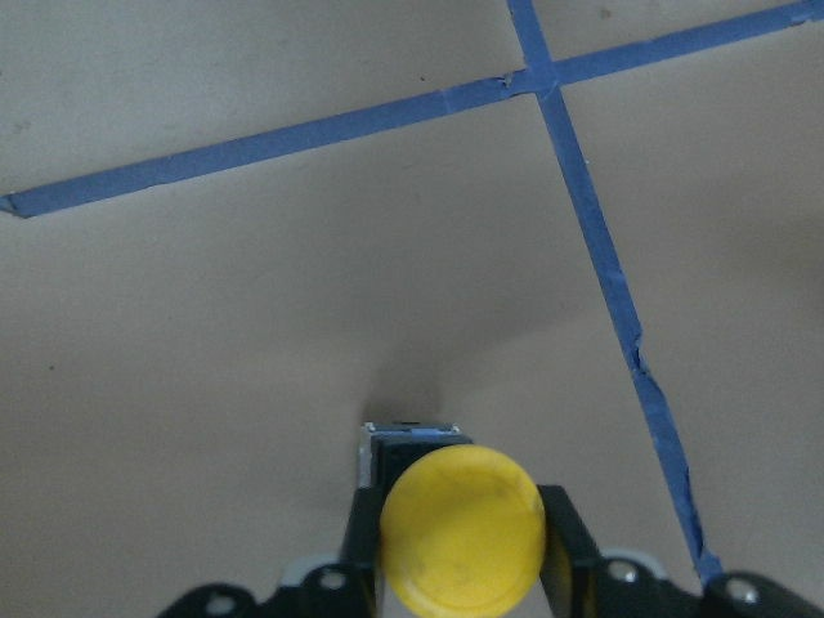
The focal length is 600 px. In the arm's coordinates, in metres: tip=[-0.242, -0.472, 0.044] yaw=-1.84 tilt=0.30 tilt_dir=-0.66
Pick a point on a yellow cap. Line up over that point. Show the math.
Yellow cap: at (460, 546)
Going straight down, the gripper lands at: (458, 524)
Offset right in the picture ≈ -0.004 m
Offset up in the picture ≈ 0.000 m
Picture right, in the arm's axes = (cos(yaw), sin(yaw)) = (cos(-1.84), sin(-1.84)) = (-0.266, -0.964)
Picture up, in the arm's axes = (-sin(yaw), cos(yaw)) = (0.964, -0.266)
Move = offset right × picture right + offset up × picture up = -0.004 × (-0.266, -0.964) + 0.000 × (0.964, -0.266) = (0.001, 0.004) m
New position = tip + move = (-0.242, -0.472) + (0.001, 0.004) = (-0.241, -0.468) m
Distance to move = √(0.001² + 0.004²) = 0.004 m
Lined up to begin with (within 0.02 m)? 0.004 < 0.02, so yes
